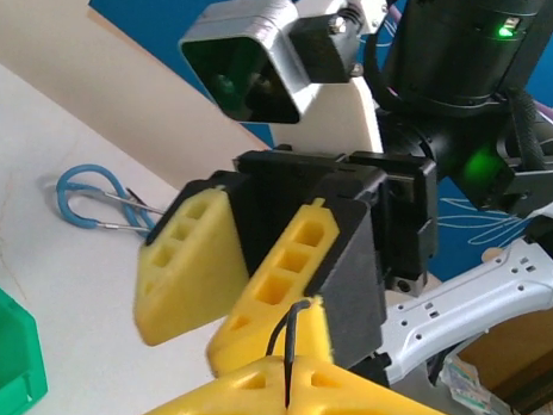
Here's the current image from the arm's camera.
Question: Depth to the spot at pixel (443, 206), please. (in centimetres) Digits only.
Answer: 72

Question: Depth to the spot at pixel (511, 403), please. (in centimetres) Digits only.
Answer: 101

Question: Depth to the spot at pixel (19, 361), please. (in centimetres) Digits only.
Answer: 34

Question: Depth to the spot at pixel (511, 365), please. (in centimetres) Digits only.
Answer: 103

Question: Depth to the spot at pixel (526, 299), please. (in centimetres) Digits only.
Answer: 44

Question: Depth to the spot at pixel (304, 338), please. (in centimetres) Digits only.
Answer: 14

